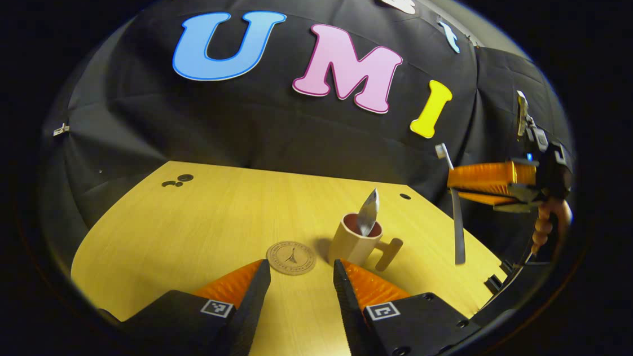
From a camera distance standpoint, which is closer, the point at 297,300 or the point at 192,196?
the point at 297,300

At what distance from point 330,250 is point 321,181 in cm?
39.7

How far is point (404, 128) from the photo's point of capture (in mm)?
642

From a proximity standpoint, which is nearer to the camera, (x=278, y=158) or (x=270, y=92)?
(x=270, y=92)

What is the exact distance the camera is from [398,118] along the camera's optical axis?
2.020ft

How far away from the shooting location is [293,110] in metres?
0.530

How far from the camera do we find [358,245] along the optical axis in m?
0.260

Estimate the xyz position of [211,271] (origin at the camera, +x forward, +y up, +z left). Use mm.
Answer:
(214, -168, 164)

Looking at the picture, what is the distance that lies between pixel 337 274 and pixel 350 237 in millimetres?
142

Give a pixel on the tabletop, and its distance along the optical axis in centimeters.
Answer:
[199, 224], 30.8 centimeters

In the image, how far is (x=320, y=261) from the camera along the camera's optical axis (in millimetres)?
304

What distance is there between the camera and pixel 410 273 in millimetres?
294

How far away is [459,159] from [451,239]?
589 millimetres

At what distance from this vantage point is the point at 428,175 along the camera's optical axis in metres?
0.818

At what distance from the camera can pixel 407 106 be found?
59.2 cm

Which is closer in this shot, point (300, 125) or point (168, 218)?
point (168, 218)

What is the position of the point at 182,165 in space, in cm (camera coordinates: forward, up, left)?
(52.1, 5.6, 48.0)

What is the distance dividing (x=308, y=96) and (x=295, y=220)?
41.5 centimetres
